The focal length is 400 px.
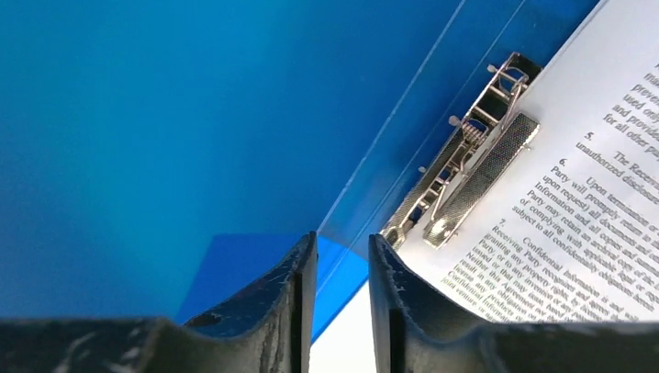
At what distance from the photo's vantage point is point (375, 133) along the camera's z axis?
0.563ft

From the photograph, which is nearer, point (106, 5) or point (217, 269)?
point (106, 5)

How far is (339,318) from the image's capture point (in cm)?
22.0

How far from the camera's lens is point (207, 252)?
0.225 m

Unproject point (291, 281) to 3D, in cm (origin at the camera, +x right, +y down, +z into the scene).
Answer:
(-0.9, 2.3, 9.7)

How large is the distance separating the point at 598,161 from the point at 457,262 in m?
0.073

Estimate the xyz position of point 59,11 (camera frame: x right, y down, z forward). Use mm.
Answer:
(-124, -80, 188)

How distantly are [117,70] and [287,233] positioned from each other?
0.375 feet

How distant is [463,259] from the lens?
0.180 m

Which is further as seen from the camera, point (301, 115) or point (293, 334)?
point (301, 115)

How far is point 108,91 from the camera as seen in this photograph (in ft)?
0.652

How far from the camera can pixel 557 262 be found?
164mm

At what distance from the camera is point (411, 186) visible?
6.90 inches

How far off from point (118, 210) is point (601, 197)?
23.3cm

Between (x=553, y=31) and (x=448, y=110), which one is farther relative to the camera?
(x=448, y=110)

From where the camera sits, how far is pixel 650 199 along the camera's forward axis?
142 mm

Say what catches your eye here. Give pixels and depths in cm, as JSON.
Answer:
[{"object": "clip", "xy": [477, 170], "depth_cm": 16.2}]

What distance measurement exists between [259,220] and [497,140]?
0.124 meters
